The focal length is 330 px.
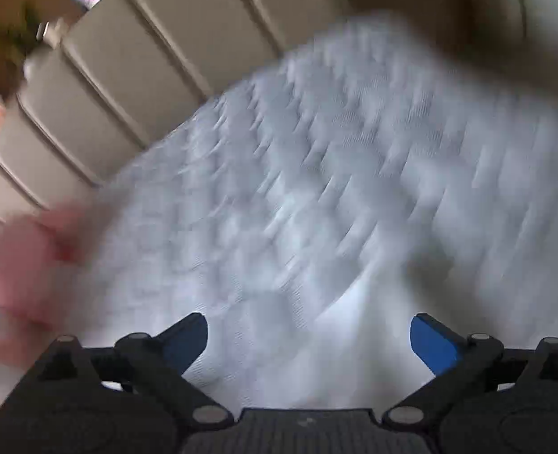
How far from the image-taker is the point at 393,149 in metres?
0.314

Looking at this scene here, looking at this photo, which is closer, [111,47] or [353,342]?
[353,342]

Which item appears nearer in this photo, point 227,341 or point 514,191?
point 514,191

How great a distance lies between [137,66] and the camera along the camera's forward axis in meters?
0.601

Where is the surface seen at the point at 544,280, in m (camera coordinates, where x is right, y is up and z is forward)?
(0.185, -0.036, 0.177)

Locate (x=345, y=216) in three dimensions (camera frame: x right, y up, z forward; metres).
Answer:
(0.061, 0.010, 0.304)

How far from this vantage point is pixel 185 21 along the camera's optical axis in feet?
1.818

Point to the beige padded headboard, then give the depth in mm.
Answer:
(150, 71), 613 mm

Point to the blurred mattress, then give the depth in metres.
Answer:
[351,205], 0.306 metres

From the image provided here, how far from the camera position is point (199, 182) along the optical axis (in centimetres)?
47.4

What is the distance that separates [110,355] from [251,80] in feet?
1.938

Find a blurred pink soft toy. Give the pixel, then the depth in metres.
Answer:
(29, 264), 0.504 metres

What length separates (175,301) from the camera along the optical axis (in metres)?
0.369

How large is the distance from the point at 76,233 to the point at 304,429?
733mm

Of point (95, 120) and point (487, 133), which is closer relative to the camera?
point (487, 133)

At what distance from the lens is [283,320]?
0.924 feet

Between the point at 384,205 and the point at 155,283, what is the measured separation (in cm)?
29.6

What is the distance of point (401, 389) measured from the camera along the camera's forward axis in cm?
19.8

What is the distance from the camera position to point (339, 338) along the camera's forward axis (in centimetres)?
24.6

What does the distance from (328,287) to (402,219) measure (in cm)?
8.6
